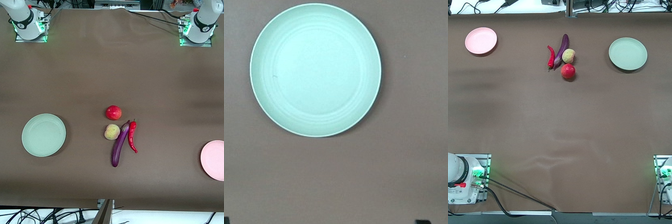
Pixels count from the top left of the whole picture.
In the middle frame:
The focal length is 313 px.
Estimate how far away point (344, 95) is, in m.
0.55
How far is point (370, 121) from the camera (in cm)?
55.1
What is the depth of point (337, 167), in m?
0.57
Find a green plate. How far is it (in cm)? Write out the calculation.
Position in the image: (317, 71)
Edge pixels: (315, 3), (315, 137)
Apparent size = 137 - 3 = 134 px
Actual size: about 22.8 cm
Depth = focal length * actual size / apparent size = 313 * 22.8 / 134 = 53.3 cm
